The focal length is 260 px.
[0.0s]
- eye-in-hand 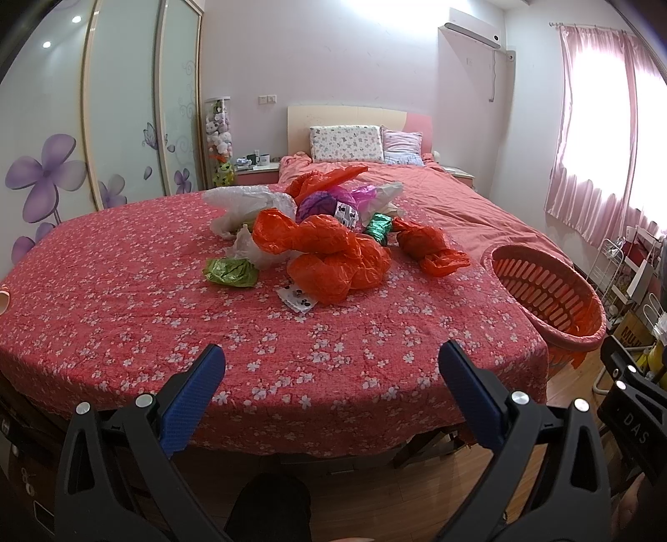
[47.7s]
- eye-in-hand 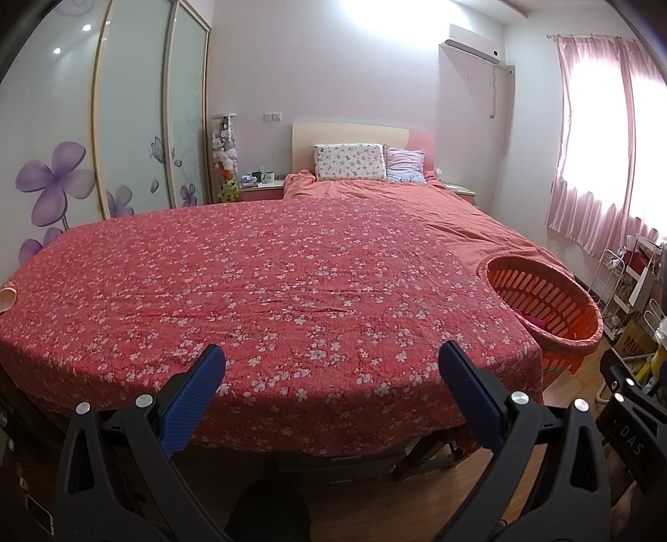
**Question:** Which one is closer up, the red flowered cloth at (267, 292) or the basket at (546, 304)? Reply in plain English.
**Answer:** Of the red flowered cloth at (267, 292) and the basket at (546, 304), the lower depth value goes to the red flowered cloth.

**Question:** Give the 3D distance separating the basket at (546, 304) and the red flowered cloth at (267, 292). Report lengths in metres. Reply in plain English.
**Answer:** The basket at (546, 304) and the red flowered cloth at (267, 292) are 0.57m apart.

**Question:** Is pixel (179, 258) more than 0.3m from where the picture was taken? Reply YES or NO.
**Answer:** YES.

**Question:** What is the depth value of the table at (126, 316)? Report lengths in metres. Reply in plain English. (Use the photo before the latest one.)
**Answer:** The camera is separated from the table at (126, 316) by 0.22m.

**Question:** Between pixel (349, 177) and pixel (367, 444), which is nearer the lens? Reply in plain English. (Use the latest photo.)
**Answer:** The nearer to the camera, of pixel (367, 444) and pixel (349, 177), is pixel (367, 444).

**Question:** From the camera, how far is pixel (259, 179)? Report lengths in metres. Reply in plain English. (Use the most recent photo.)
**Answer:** The depth at pixel (259, 179) is 2.32m.

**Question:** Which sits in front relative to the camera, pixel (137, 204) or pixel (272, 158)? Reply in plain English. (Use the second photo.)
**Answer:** For pixel (137, 204) versus pixel (272, 158), closer to the camera is pixel (137, 204).

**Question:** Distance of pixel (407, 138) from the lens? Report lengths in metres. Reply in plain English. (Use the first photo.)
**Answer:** The estimated depth of pixel (407, 138) from the camera is 2.29m.

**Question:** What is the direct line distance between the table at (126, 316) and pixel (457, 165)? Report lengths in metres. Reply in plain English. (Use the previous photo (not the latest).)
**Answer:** The Euclidean distance from the table at (126, 316) to pixel (457, 165) measures 3.31m.

